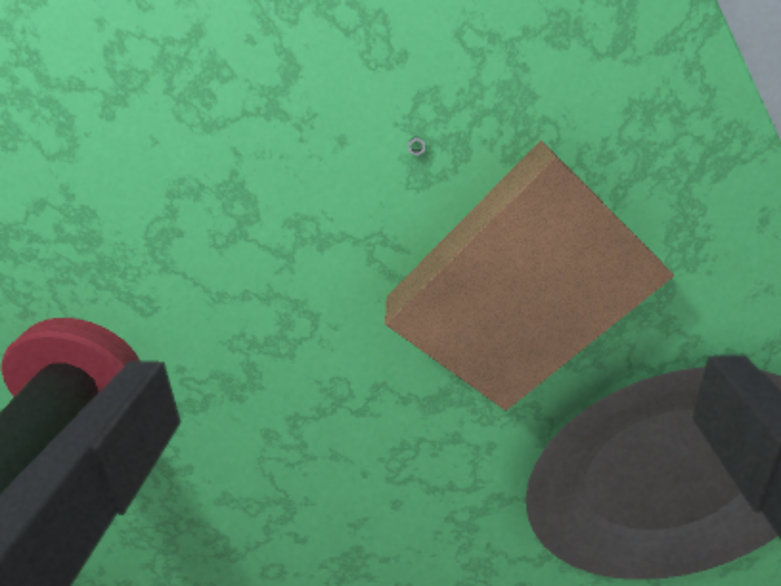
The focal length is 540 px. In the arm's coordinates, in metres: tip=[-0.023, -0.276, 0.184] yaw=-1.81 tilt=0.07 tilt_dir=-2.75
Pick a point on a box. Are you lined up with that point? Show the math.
Box: at (523, 280)
Going straight down, the gripper lands at: (414, 123)
Gap right in the image ~ 0.064 m
Gap up in the image ~ -0.087 m
Image right, in the arm's axes = (cos(yaw), sin(yaw)) = (cos(-1.81), sin(-1.81)) = (-0.237, -0.972)
Image up, in the arm's axes = (-sin(yaw), cos(yaw)) = (0.972, -0.237)
Move = gap right * image right + gap up * image up = 0.064 * (-0.237, -0.972) + (-0.087) * (0.972, -0.237) = (-0.100, -0.042) m
Target = tip + move = (-0.023, -0.276) + (-0.100, -0.042) = (-0.123, -0.318) m
Distance to move = sqrt((-0.100)**2 + (-0.042)**2) = 0.108 m
Lined up (within 0.02 m)? 0.108 >= 0.02, so no
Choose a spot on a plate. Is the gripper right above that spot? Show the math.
Plate: at (647, 485)
Going straight down, the gripper lands at: (414, 123)
Gap right in the image ~ 0.197 m
Gap up in the image ~ -0.314 m
Image right, in the arm's axes = (cos(yaw), sin(yaw)) = (cos(-1.81), sin(-1.81)) = (-0.237, -0.972)
Image up, in the arm's axes = (-sin(yaw), cos(yaw)) = (0.972, -0.237)
Move = gap right * image right + gap up * image up = 0.197 * (-0.237, -0.972) + (-0.314) * (0.972, -0.237) = (-0.352, -0.117) m
Target = tip + move = (-0.023, -0.276) + (-0.352, -0.117) = (-0.375, -0.393) m
Distance to move = sqrt((-0.352)**2 + (-0.117)**2) = 0.371 m
Lined up (within 0.02 m)? 0.371 >= 0.02, so no
